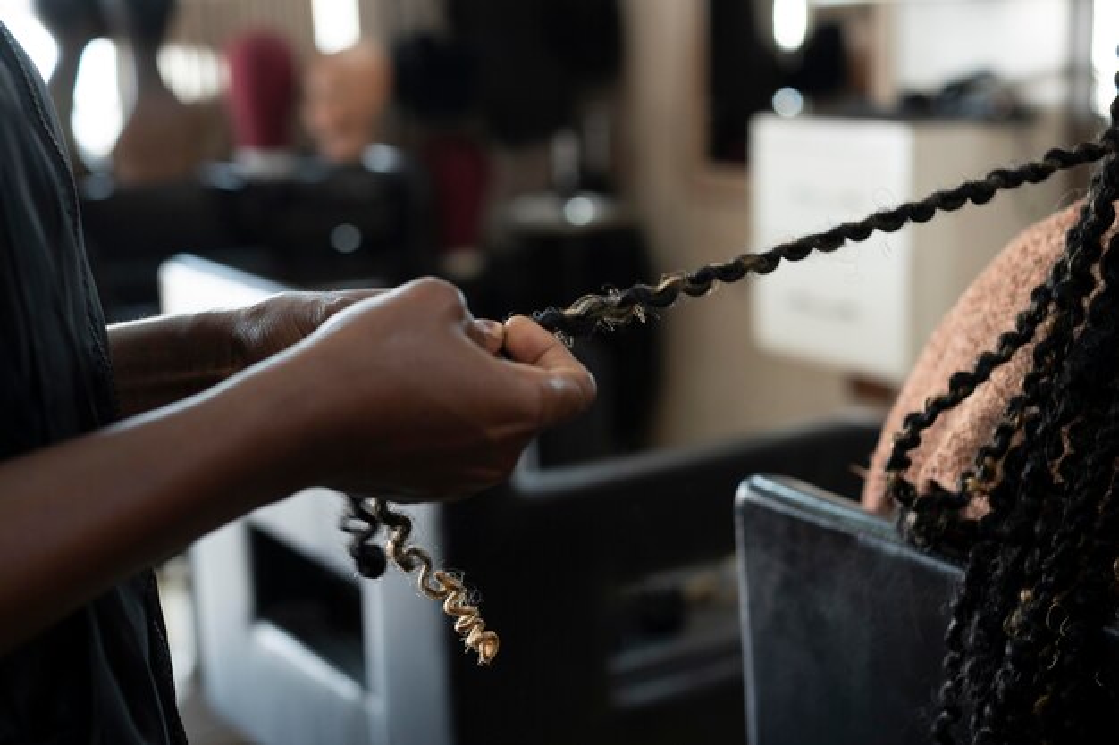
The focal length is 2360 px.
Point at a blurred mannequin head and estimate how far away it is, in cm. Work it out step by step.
Pixel: (347, 100)
Edges: (328, 158), (365, 41)
Apparent span = sqrt((365 - 328)**2 + (158 - 41)**2) = 123 px
Actual span ~ 25.0 cm
Distance = focal length * actual span / apparent span = 2360 * 25.0 / 123 = 479.7 cm
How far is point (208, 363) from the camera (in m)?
2.045
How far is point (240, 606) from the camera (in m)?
3.049
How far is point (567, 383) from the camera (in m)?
1.930
